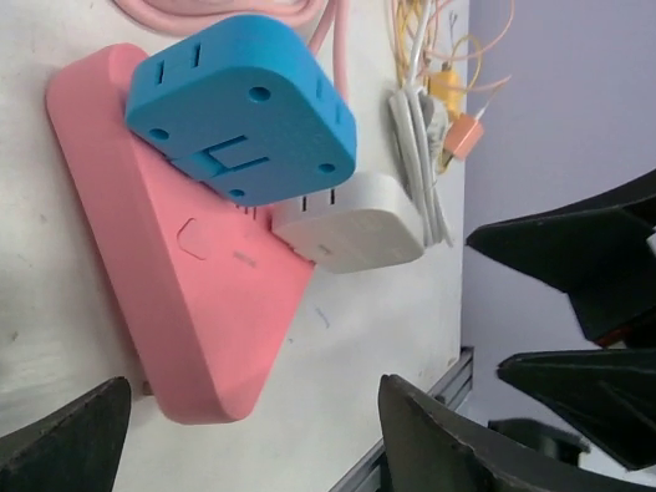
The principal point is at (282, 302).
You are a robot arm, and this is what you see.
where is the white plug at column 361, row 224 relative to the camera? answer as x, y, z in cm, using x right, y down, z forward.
3.2, -3.2, 19.7
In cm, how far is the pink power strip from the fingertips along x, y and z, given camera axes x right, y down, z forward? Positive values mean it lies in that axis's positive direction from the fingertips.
-1.8, -3.0, 2.3
